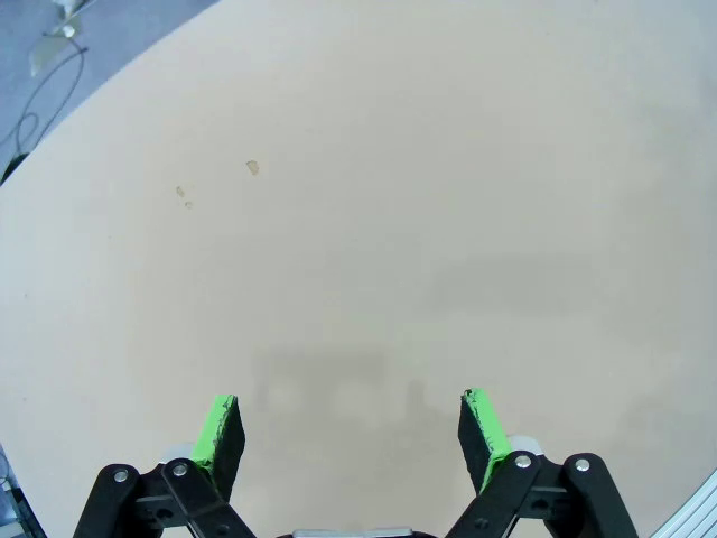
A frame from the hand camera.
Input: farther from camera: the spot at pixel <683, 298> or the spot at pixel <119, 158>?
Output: spot at pixel <119, 158>
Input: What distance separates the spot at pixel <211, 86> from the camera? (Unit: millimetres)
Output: 291
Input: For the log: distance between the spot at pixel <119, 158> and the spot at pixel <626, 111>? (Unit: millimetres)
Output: 427
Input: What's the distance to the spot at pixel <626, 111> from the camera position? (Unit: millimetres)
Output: 256
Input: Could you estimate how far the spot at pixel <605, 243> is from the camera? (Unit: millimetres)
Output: 249
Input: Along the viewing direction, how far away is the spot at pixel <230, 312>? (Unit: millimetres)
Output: 269
